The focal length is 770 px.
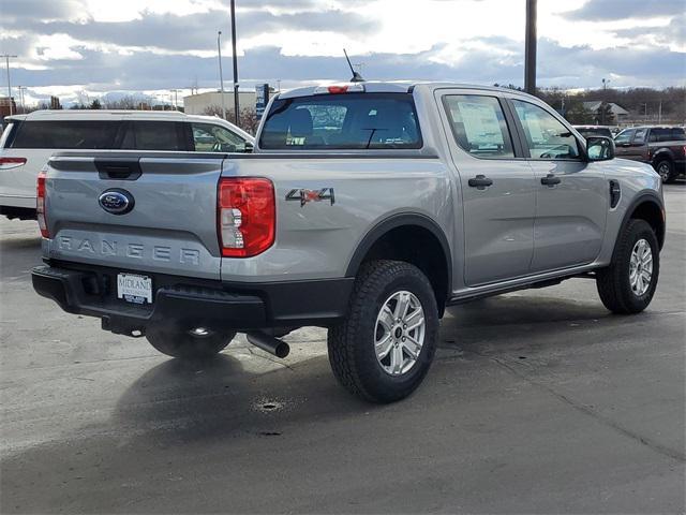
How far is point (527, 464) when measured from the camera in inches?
153

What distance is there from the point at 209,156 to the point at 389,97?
179 centimetres

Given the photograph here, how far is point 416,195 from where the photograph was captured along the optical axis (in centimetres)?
473

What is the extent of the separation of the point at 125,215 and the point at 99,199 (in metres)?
0.24

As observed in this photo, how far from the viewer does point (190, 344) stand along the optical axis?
5.70 metres

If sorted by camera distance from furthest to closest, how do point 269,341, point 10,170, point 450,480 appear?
point 10,170 → point 269,341 → point 450,480

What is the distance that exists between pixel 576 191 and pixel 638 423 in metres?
2.27

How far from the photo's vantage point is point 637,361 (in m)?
5.66

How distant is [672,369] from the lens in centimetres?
545

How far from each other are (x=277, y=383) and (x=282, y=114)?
7.11ft

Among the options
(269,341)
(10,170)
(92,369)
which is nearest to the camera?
(269,341)

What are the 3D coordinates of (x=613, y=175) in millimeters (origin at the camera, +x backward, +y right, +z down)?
(-6566, 2311, -700)

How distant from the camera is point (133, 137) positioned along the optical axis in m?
12.0

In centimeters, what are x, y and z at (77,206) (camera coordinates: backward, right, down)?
(-453, -156, -30)

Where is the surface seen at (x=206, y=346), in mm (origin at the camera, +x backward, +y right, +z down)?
(-5750, -1022, 661)

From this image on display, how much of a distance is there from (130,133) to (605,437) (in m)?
9.58

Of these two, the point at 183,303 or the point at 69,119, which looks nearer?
the point at 183,303

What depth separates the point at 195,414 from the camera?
4637mm

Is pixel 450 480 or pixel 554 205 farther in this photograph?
pixel 554 205

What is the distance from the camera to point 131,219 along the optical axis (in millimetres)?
4289

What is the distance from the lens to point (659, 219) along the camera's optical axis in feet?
23.9

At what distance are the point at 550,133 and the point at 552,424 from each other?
8.81 feet
